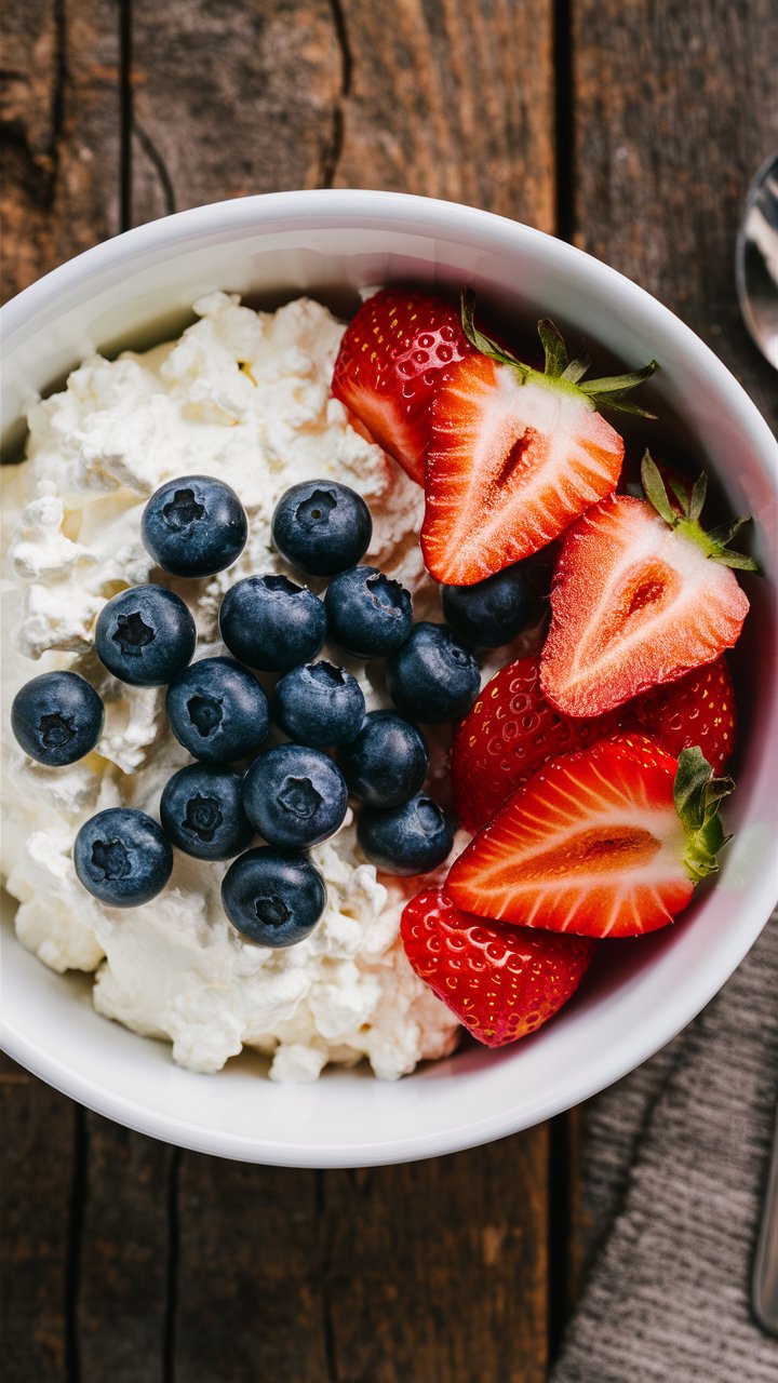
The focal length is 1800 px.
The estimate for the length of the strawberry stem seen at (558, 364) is 1.3 inches.
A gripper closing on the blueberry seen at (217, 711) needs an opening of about 0.6 inches.
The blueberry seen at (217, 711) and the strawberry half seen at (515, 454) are 2.3 inches apart.
